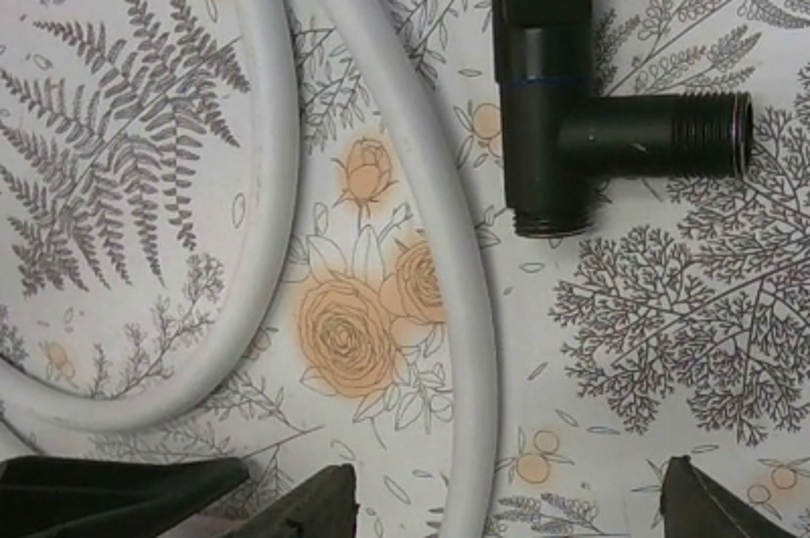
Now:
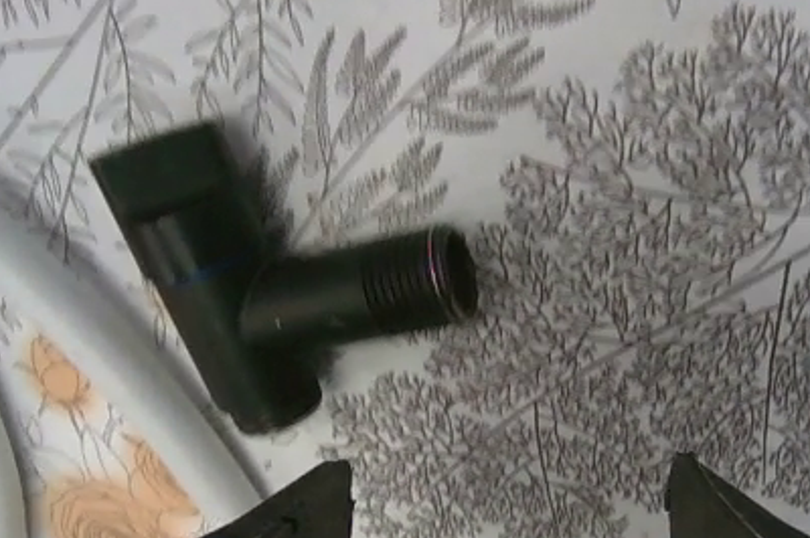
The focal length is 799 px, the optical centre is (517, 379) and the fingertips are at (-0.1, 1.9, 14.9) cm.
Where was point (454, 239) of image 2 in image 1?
[750, 111]
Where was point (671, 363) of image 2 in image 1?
out of view
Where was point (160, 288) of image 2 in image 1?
[504, 87]
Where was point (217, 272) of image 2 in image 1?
[558, 82]
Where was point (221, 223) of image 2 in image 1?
[573, 47]
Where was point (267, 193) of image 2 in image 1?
[602, 47]
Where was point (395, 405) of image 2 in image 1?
[640, 256]
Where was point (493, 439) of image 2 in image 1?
[713, 305]
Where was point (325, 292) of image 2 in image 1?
[638, 122]
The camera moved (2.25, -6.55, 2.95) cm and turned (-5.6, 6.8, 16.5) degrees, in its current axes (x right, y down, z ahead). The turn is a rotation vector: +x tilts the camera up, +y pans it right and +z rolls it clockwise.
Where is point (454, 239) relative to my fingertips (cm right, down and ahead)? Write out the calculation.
Match in image 1: (750, 111)
Lens distortion: small
With the camera's turn undone = (750, 111) rotated by (5.6, -6.8, -16.5) degrees = (561, -15)
Disparity in y = -15 - 239 = -254 px
Pixels from centre = -15 - 379 = -394 px
Depth = (focal length * move down - pixels from centre * move ahead) / disparity = (799 * (-6.55) - (-394) * 2.95) / (-254) = (-5233.45 - (-1162.3)) / (-254) = -4071.15 / (-254) = 16.0 cm
Right of the camera = (x - centre x) * depth / focal length = (454 - 517) * 16.0 / 799 = -1.3 cm
Down from the camera = (y - centre y) * depth / focal length = (239 - 379) * 16.0 / 799 = -2.8 cm
From the fingertips = (right, down, depth) - fingertips = (-1.3, -2.8, 16.0) - (-0.1, 1.9, 14.9) = (-1.2, -4.7, 1.1) cm
Between the fingers? no
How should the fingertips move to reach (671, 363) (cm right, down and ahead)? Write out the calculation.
Match in image 1: out of view, so can't triangulate
Depth: about 16.8 cm
Right of the camera = (x - centre x) * depth / focal length = (671 - 517) * 16.8 / 799 = 3.2 cm
Down from the camera = (y - centre y) * depth / focal length = (363 - 379) * 16.8 / 799 = -0.3 cm
From the fingertips = (right, down, depth) - fingertips = (3.2, -0.3, 16.8) - (-0.1, 1.9, 14.9) = (3.3, -2.2, 1.9) cm
Between the fingers? no
